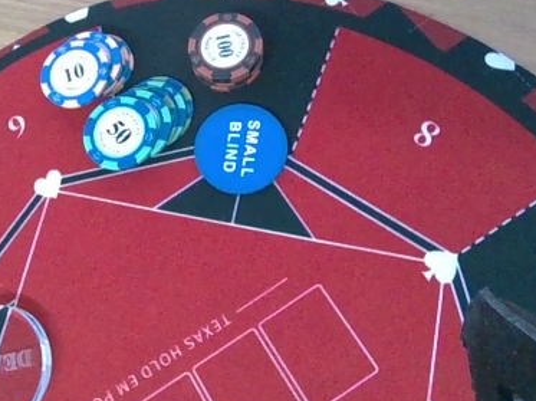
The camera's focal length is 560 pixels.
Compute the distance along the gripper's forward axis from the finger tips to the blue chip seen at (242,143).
For the fingertips to be even with the blue chip seen at (242,143), the arm must advance 19.1cm.
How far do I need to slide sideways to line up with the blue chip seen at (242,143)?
The sideways correction needed to align the end effector with the blue chip seen at (242,143) is 2.3cm right.
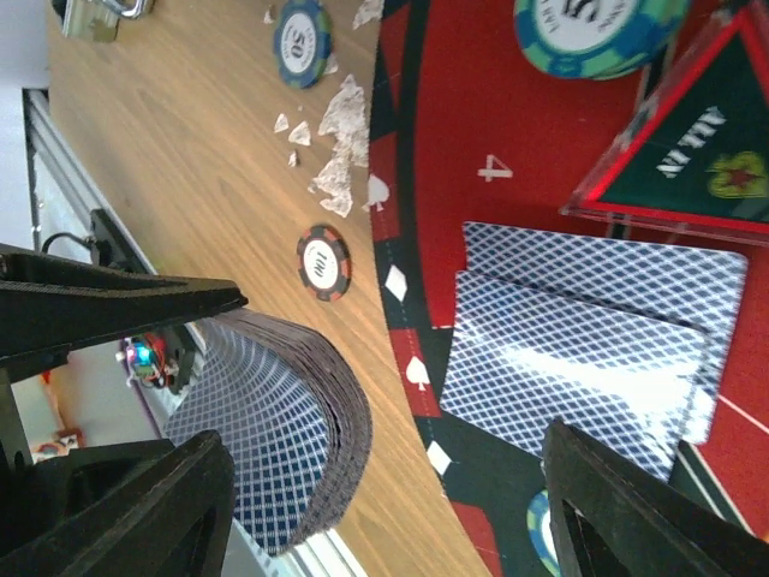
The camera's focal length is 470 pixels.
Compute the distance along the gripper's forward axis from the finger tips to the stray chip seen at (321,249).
For the fingertips to be even with the stray chip seen at (321,249), the arm must advance 15.5cm.
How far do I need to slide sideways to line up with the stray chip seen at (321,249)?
The sideways correction needed to align the end effector with the stray chip seen at (321,249) is 3.4cm left.
